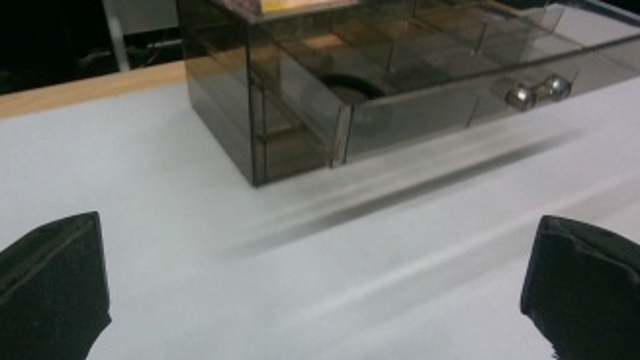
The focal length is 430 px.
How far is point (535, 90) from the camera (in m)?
0.21
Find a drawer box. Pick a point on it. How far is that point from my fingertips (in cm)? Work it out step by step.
Where the fingertips would meet: pixel (312, 221), depth ≈ 11.2 cm
Drawer box: pixel (341, 67), depth ≈ 23.4 cm
Ahead = object depth − fingertip depth = 23.4 − 11.2 = 12.2 cm
Right of the fingertips ≈ 2.7 cm
Down from the fingertips ≈ -8.3 cm
Straight-line distance = √(ahead² + right² + down²) = √(12.2² + 2.7² + (-8.3)²) = 15.0 cm
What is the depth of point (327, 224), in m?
0.26
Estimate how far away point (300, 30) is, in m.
0.23
